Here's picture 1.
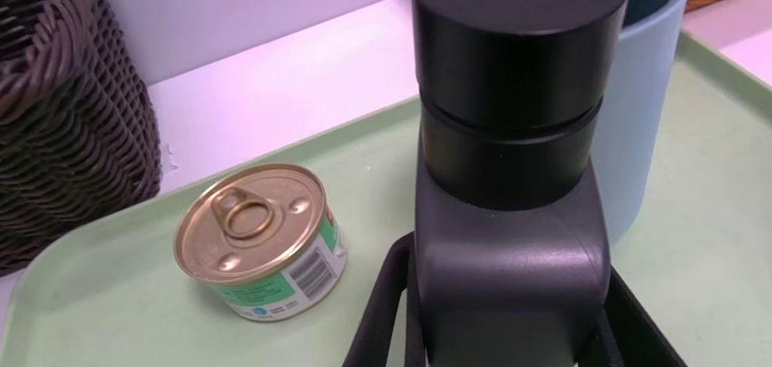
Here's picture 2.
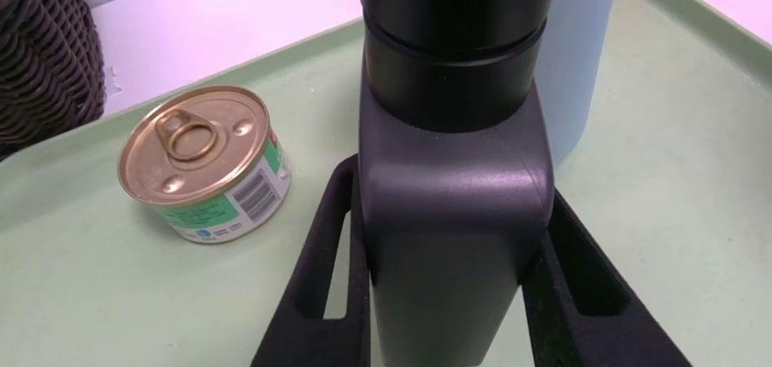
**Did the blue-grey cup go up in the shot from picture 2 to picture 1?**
no

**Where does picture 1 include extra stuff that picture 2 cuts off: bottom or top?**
top

